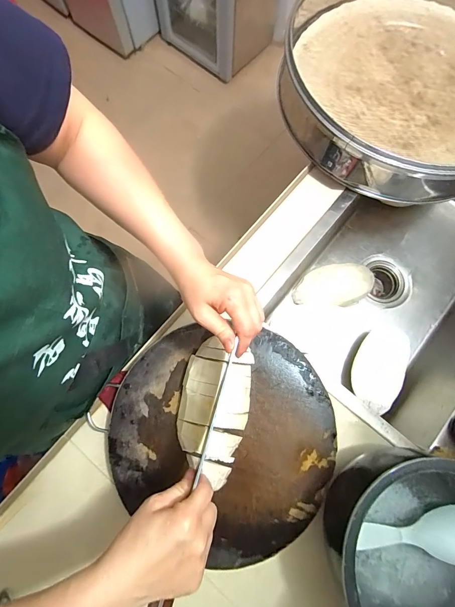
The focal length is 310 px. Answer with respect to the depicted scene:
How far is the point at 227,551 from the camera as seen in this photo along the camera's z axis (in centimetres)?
43.5

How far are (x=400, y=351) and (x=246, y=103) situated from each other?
142.2 cm

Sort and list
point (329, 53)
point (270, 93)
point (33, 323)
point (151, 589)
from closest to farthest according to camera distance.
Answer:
point (33, 323) < point (151, 589) < point (329, 53) < point (270, 93)

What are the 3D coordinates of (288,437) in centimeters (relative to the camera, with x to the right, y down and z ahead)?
(9.1, 20.1, 46.7)

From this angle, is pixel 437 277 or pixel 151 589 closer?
pixel 151 589

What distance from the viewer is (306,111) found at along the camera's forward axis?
54.4 centimetres

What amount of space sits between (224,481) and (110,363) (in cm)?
23.2

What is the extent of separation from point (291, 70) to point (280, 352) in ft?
1.642

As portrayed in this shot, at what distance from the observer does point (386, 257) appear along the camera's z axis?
0.792 meters

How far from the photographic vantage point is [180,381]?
0.487 m

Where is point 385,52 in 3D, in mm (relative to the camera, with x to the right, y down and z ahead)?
(335, -531, 661)

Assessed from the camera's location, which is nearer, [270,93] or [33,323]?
[33,323]

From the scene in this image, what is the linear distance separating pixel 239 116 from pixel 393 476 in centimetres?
165.1

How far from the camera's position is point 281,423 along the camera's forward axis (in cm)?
47.0

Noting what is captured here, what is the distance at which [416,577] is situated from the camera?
0.425 meters

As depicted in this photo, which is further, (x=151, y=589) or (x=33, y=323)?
(x=151, y=589)

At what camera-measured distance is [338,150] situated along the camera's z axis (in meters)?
0.541

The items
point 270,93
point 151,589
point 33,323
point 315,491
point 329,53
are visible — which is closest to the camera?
point 33,323

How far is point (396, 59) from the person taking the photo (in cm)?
65.5

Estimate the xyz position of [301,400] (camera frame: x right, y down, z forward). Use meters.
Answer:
(0.113, 0.149, 0.478)

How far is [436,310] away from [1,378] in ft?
2.826

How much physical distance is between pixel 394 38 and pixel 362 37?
6.7 centimetres

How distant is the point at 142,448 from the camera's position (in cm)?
46.4
